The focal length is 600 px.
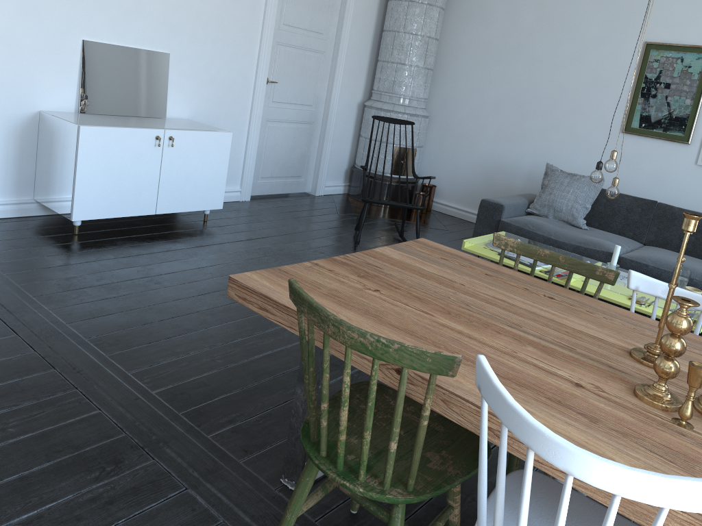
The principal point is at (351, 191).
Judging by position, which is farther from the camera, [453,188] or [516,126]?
[453,188]

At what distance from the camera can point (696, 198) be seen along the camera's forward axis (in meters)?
5.13

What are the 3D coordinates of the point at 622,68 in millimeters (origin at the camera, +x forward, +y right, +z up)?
(5453, 2455, 1106)

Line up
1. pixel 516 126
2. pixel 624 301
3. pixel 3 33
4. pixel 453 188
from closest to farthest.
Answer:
pixel 624 301 < pixel 3 33 < pixel 516 126 < pixel 453 188

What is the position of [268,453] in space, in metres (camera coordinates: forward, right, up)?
(2.09, -0.29, -0.91)

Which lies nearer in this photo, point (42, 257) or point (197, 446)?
point (197, 446)

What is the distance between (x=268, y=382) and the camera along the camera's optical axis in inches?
100

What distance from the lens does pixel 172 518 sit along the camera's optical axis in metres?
1.73

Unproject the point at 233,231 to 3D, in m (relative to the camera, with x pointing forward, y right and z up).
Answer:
(4.61, -0.90, -0.31)

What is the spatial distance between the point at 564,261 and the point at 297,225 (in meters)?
3.17

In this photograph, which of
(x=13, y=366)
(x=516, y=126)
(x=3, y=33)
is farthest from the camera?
(x=516, y=126)

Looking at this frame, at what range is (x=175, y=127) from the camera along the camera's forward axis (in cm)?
878

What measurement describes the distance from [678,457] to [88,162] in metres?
3.57

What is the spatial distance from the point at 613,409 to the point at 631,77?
4783 millimetres

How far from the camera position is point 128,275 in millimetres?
3423

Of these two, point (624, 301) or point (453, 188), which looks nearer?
point (624, 301)

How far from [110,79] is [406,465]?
12.3 feet

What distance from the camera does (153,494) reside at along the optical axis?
1.81 metres

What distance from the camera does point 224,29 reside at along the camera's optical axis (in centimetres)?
503

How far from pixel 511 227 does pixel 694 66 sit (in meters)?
2.09

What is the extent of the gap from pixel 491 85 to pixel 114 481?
17.4 ft

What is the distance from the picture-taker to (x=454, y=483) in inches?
55.0

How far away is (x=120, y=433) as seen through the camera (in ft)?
6.77
